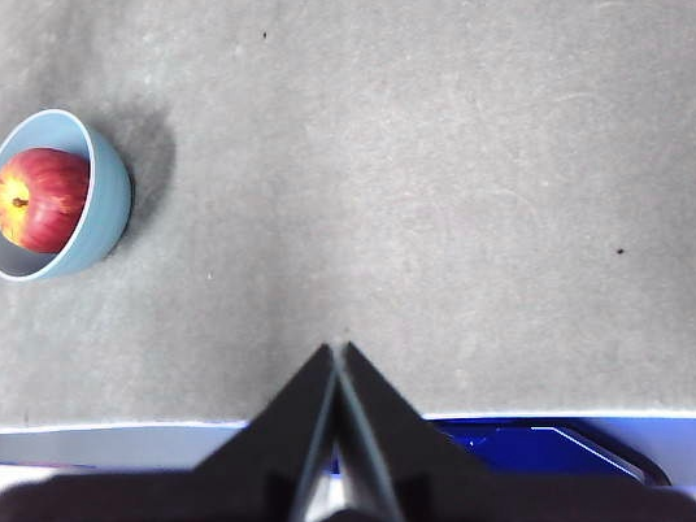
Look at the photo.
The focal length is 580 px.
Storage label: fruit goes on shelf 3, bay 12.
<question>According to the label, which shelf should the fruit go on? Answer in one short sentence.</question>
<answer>The fruit should go on shelf 3.</answer>
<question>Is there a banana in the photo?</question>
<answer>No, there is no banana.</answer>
<question>I want to know how far the bowl seen at [98, 213] is from pixel [653, 73]. I need it in inches. No need to be exact.</question>
<answer>13</answer>
<question>Work out how far the apple seen at [39, 201] is from pixel [72, 179]. I need it in inches. No need to be exact.</question>
<answer>1</answer>
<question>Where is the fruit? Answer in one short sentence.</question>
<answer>The apple is in the light blue bowl.</answer>
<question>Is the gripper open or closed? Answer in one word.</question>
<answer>Closed</answer>
